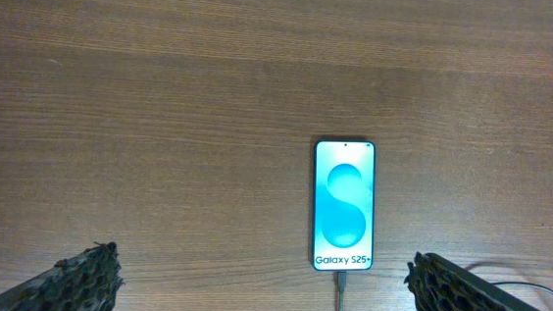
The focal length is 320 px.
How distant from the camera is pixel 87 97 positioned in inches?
14.25

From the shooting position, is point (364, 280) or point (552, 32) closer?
point (364, 280)

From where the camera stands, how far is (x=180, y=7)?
37.6cm

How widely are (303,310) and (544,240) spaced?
0.34 metres

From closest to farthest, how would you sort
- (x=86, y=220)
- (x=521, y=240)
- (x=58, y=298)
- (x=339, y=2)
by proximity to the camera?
(x=58, y=298), (x=86, y=220), (x=339, y=2), (x=521, y=240)

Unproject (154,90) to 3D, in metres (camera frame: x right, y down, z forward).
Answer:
(-0.144, -0.076, 0.372)

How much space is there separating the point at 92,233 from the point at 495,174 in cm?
51.4

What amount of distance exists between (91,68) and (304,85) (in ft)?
0.82

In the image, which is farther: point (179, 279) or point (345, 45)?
point (345, 45)

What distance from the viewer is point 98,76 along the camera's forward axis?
36.4cm

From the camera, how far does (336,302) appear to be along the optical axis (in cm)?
39.8

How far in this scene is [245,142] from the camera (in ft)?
1.26

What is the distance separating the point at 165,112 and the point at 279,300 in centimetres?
26.6

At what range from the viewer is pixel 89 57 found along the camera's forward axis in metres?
0.36

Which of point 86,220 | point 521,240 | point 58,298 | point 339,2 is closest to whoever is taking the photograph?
point 58,298

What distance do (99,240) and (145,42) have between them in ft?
0.78

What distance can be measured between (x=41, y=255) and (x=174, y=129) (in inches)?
8.14

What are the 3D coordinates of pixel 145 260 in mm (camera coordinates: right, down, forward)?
(-153, 123, 369)

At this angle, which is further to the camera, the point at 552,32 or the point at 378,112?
the point at 552,32

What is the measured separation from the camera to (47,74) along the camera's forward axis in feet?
1.17

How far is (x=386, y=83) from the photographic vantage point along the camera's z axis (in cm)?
40.8

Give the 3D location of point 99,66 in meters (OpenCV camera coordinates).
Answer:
(-0.205, -0.104, 0.364)

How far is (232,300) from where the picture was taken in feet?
1.25
